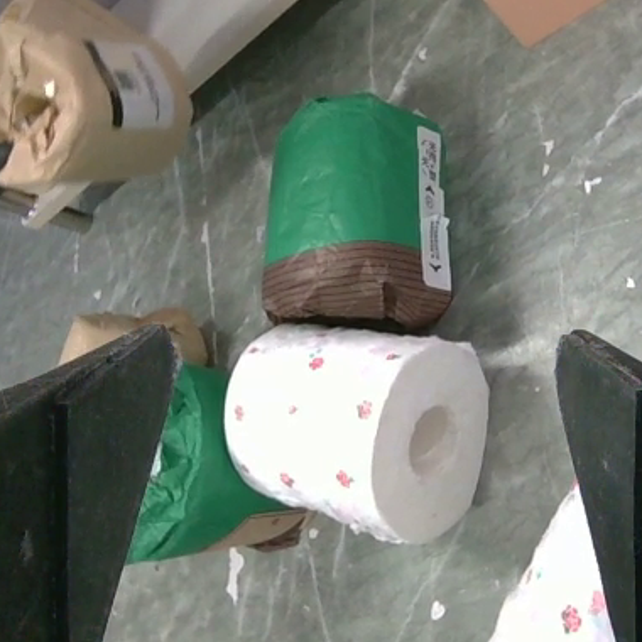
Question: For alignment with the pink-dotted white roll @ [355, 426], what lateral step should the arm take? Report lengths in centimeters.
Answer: 1.4 cm to the left or so.

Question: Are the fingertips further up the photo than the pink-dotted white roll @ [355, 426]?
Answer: Yes.

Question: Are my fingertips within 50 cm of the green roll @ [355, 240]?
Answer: Yes

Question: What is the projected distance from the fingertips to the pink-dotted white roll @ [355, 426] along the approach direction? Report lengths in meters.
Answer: Approx. 0.062 m.

